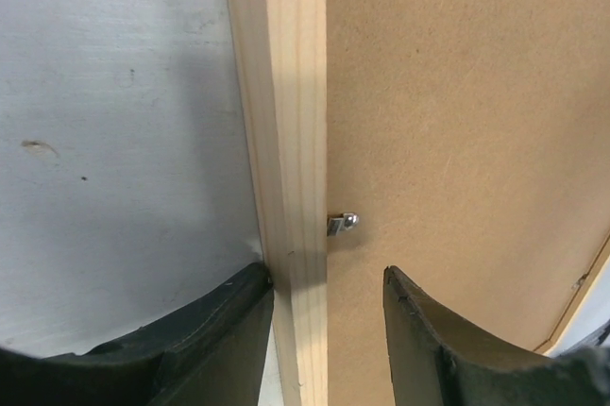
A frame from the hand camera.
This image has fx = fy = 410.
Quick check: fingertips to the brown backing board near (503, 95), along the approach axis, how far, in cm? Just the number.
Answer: 6.6
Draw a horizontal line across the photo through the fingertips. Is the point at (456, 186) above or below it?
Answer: above
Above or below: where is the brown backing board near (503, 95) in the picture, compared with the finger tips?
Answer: above
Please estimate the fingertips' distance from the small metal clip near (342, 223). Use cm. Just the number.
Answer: 1.9
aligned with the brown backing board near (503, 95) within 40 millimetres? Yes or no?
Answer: no
